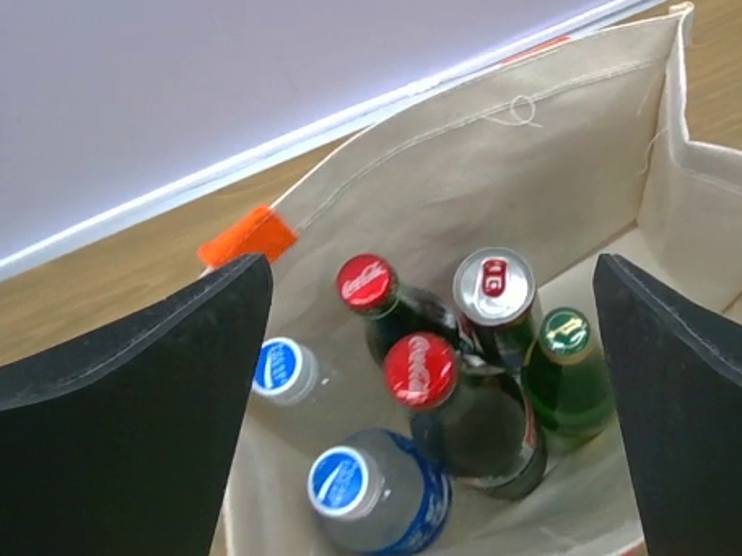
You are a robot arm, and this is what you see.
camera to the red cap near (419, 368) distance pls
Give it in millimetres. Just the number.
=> 234
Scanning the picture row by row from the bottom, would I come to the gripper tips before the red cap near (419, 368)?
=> no
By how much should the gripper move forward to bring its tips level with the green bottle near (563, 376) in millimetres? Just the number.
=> 67
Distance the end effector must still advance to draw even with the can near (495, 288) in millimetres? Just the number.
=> 129
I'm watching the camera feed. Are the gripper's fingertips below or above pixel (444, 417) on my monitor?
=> above
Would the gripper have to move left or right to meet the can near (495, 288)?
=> right
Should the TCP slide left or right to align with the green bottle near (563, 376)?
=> right
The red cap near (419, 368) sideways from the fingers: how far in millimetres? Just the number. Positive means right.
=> -8
